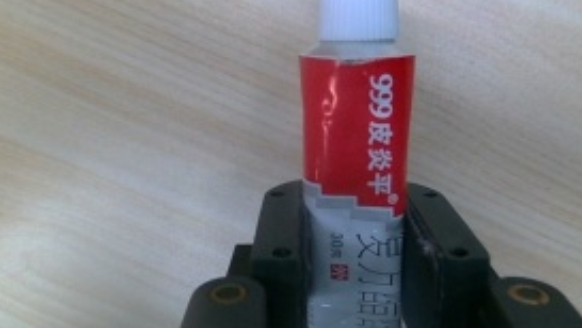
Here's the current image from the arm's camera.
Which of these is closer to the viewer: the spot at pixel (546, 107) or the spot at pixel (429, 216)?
The spot at pixel (429, 216).
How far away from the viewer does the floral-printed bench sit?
Floral-printed bench not visible.
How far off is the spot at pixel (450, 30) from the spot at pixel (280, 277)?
7.4 centimetres.
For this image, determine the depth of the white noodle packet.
Not in the image.
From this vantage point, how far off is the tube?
8.1 centimetres.
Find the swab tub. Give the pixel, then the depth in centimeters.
Not visible.
